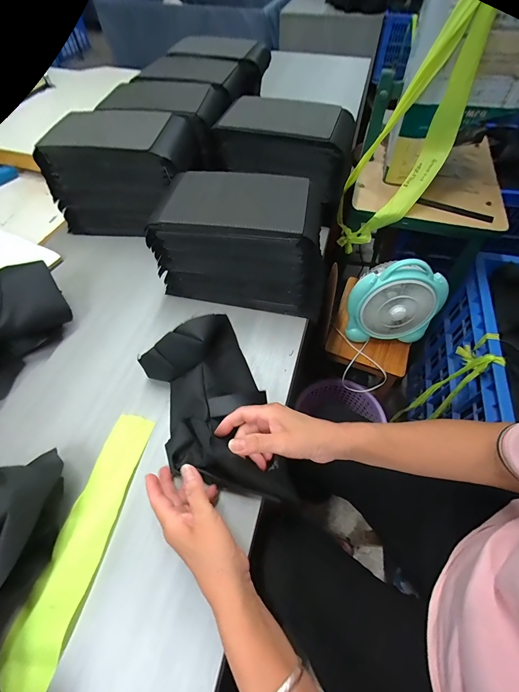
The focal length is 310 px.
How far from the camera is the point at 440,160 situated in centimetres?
64.3

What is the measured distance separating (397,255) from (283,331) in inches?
48.44

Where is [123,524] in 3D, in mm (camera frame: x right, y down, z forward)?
(-166, 218, 374)

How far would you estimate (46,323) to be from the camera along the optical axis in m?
0.498

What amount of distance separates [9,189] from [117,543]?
36.52 inches

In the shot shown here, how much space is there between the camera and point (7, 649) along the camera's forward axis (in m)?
0.319

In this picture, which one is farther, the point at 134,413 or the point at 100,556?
the point at 134,413

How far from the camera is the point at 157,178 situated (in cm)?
57.9

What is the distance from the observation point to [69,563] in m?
0.353

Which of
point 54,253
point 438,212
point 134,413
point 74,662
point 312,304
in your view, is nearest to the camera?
point 74,662

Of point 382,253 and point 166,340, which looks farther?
point 382,253

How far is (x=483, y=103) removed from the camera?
58.7 cm

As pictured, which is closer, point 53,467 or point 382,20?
point 53,467

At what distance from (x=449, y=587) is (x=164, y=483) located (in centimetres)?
37.0

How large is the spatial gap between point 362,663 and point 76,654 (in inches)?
13.04

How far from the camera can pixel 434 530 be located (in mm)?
432

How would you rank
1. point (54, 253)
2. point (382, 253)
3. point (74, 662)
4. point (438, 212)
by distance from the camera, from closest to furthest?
1. point (74, 662)
2. point (54, 253)
3. point (438, 212)
4. point (382, 253)

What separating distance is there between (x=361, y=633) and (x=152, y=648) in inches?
10.27

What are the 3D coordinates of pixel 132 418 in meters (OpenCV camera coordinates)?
(-0.187, 0.107, 0.452)

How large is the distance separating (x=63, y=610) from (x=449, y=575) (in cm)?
45.6

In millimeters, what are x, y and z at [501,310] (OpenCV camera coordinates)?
(561, -82, 710)

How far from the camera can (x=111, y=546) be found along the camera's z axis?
0.362 metres

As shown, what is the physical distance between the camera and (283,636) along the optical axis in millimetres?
287
